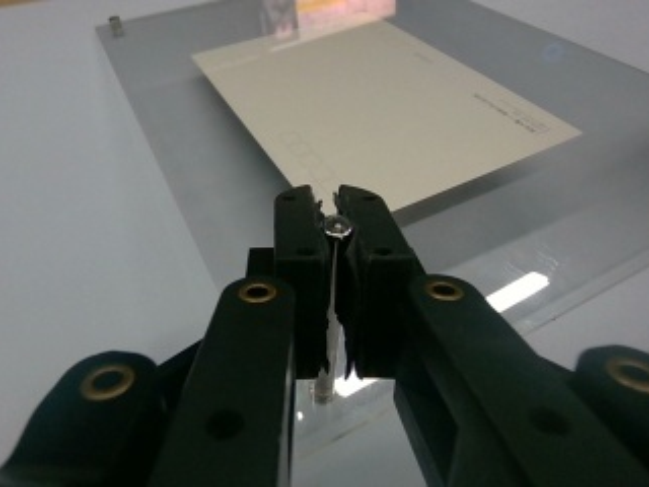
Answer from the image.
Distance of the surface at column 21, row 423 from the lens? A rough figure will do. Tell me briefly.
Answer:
It's roughly 145mm from the lens.
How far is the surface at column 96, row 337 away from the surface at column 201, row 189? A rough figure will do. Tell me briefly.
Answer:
88mm
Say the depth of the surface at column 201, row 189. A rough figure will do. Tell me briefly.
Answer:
Roughly 220mm from the viewpoint.
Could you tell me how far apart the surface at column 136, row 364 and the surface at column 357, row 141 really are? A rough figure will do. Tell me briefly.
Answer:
I'd say 168mm.
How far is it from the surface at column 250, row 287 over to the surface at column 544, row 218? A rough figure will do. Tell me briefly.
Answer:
About 193mm.
